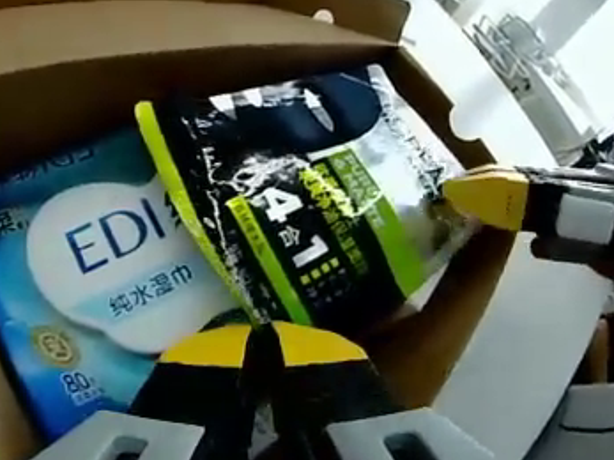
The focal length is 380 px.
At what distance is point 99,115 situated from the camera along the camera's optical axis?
0.121 m

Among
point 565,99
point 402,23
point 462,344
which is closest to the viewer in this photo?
point 462,344

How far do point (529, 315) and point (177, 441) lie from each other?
0.405 meters

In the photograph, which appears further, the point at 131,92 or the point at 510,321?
the point at 510,321

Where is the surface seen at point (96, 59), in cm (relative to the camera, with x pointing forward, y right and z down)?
(9.7, -6.8, -5.3)

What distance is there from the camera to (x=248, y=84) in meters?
0.166

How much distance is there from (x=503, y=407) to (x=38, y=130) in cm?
36.7

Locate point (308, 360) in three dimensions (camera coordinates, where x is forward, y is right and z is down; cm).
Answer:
(9.2, 0.1, 3.3)

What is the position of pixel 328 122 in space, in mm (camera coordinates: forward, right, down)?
(173, 11, -50)

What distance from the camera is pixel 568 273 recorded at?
0.486m

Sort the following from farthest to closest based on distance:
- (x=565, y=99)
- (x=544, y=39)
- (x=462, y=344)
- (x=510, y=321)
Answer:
(x=544, y=39) → (x=565, y=99) → (x=510, y=321) → (x=462, y=344)

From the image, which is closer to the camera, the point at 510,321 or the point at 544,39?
the point at 510,321

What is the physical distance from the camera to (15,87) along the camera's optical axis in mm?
81

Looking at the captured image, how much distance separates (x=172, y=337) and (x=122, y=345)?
1.8cm

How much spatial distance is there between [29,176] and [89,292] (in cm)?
5.1

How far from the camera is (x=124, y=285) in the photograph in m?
0.121

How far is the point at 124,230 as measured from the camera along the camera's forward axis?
0.416 ft

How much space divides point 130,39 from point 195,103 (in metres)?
0.038

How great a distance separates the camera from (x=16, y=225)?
0.108 meters

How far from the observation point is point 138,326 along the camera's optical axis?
0.392 feet

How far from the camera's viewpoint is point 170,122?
13.2cm

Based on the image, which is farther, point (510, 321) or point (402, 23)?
point (510, 321)

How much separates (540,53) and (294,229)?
4.880 meters
